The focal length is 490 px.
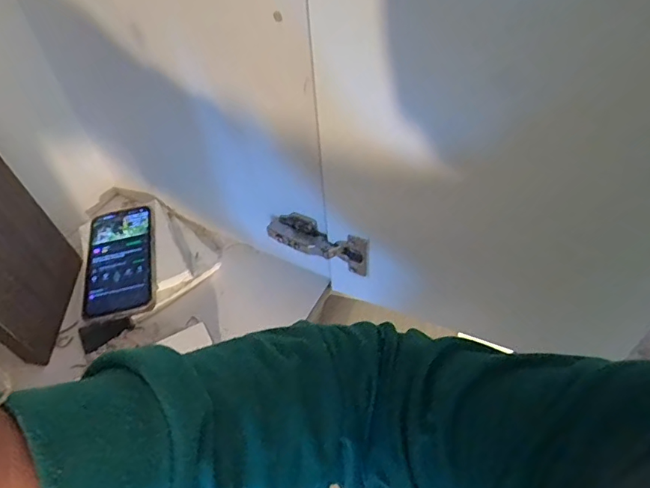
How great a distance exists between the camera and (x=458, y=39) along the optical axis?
27.7 cm

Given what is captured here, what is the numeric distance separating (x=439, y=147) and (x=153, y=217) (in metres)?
0.415

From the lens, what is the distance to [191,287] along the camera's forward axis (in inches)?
23.75

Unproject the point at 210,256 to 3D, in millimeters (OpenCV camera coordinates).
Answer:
(-146, 16, 624)

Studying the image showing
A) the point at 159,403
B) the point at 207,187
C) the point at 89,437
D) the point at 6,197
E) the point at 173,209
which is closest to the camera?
the point at 89,437

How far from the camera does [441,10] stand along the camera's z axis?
0.275 metres

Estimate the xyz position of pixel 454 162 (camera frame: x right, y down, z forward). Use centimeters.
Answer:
(10.0, -6.3, 37.7)

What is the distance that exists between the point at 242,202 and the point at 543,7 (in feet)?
1.429

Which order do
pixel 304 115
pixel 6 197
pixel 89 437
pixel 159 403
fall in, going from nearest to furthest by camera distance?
pixel 89 437
pixel 159 403
pixel 304 115
pixel 6 197

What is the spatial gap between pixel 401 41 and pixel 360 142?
98 millimetres

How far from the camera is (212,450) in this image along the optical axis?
0.213 meters

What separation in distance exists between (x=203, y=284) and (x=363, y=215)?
0.244 m

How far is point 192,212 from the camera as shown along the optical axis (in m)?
0.657

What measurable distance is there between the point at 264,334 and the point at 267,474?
0.256 feet

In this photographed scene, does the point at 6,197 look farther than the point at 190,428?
Yes

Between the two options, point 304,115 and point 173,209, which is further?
point 173,209

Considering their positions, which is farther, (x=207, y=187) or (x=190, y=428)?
(x=207, y=187)

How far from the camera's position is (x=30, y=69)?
1.835 ft

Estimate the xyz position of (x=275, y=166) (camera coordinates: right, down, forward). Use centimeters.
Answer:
(-5.1, -8.0, 50.4)

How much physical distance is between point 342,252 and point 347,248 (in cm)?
1.1

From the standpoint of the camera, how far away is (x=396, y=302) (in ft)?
1.850

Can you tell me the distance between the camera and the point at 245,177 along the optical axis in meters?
0.546

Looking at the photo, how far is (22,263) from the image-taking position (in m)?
0.527
